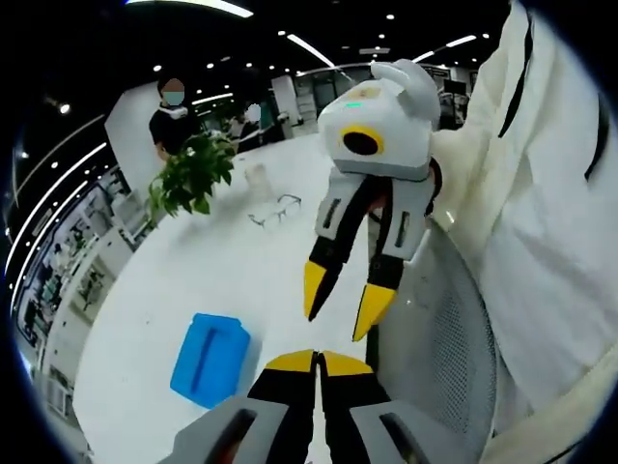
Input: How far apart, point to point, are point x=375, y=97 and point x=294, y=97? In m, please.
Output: 6.02 m.
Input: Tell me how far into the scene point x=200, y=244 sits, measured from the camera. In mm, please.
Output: 618 mm.
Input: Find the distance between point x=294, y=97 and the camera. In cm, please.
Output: 439 cm.
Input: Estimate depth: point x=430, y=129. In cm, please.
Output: 10 cm.
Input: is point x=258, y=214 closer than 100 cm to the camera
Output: Yes.
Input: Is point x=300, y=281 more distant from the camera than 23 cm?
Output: Yes.
